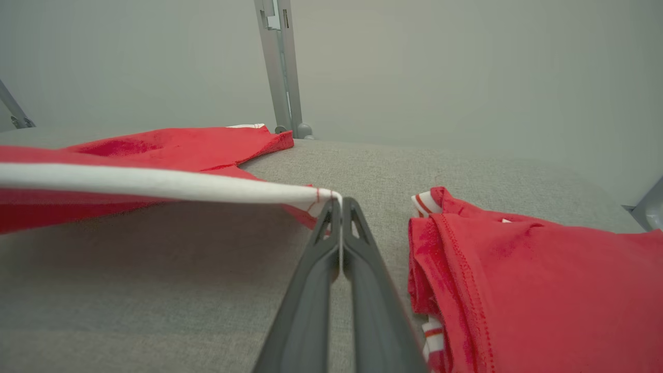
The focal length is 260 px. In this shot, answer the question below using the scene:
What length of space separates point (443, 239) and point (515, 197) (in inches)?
6.57

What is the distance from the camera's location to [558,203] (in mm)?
261

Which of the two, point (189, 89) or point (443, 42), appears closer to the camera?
point (443, 42)

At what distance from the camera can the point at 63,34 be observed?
2.091 ft

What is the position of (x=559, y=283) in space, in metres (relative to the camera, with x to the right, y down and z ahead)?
(0.133, 0.057, 0.145)

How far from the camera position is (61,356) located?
146 mm

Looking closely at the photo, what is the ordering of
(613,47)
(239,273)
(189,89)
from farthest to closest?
(189,89) → (613,47) → (239,273)

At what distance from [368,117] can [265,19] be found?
0.317m

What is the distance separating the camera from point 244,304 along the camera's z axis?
17.2 centimetres

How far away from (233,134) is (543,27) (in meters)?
0.595

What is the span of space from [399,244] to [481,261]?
69 mm

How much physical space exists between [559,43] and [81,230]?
2.555 ft

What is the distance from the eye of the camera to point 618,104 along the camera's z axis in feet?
1.682

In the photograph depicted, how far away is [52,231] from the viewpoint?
0.728 feet

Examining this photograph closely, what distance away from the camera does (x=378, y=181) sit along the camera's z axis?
28.0 centimetres

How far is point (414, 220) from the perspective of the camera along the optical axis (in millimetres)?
173

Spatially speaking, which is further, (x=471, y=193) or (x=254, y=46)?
(x=254, y=46)

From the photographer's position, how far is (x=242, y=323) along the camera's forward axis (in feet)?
0.534

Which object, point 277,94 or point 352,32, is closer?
point 352,32

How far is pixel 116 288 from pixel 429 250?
0.222 m

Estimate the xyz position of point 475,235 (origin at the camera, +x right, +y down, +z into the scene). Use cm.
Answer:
(9.2, 3.1, 16.3)

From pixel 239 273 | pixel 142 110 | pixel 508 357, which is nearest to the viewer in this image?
pixel 508 357

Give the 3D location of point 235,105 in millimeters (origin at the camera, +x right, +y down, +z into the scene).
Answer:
(-259, -218, 686)
